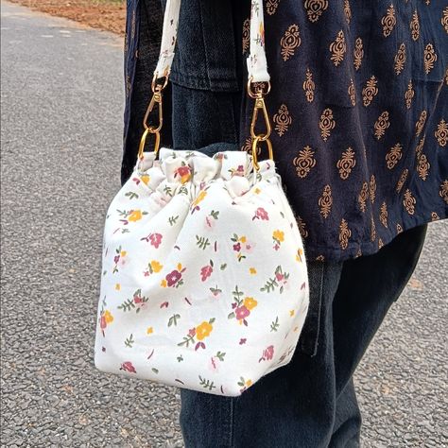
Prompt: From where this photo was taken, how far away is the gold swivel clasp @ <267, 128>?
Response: Estimated at 31.5in.

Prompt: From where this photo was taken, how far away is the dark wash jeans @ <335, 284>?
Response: Estimated at 35.0in.

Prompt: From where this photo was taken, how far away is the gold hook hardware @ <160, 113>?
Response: Estimated at 33.5in.

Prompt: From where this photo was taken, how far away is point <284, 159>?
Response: Estimated at 32.5in.

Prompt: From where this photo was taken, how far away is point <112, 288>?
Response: Estimated at 32.0in.

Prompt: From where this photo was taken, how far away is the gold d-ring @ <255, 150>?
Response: Estimated at 31.8in.

